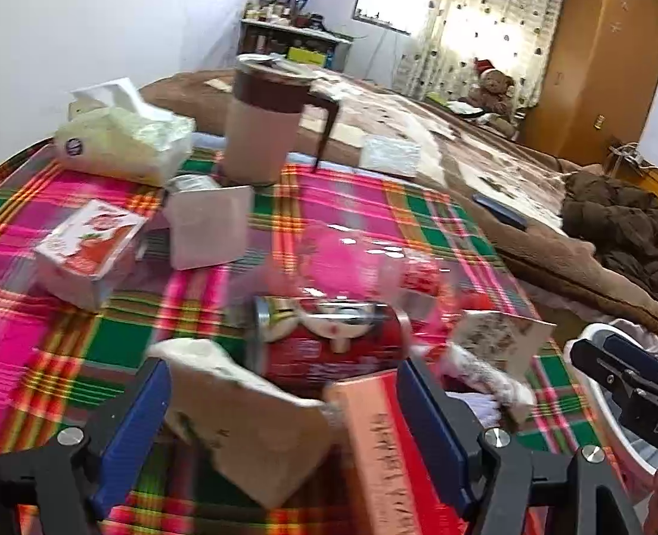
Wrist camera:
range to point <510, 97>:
2255 millimeters
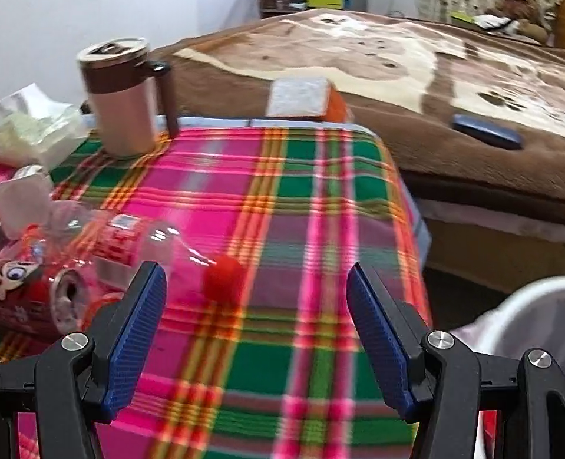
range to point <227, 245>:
291 millimeters
